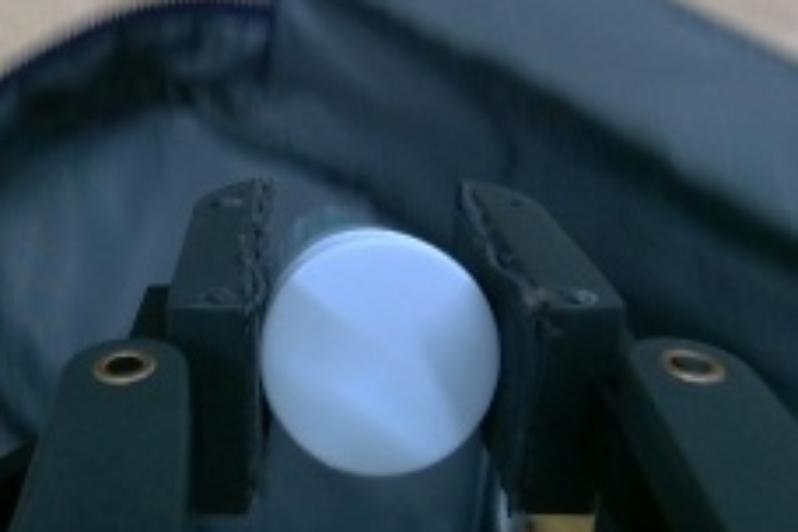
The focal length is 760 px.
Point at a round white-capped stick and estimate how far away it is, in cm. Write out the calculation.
Position in the image: (379, 327)
Endpoints: (342, 466), (417, 240)
Span in pixels = sqrt((417 - 342)**2 + (466 - 240)**2) = 238 px
True span ~ 2.6 cm
Depth = focal length * true span / span in pixels = 760 * 2.6 / 238 = 8.3 cm
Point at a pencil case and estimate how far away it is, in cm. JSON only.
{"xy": [439, 54], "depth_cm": 16.8}
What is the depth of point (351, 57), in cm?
18.4
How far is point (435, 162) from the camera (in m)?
0.180
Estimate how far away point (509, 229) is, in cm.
9.2
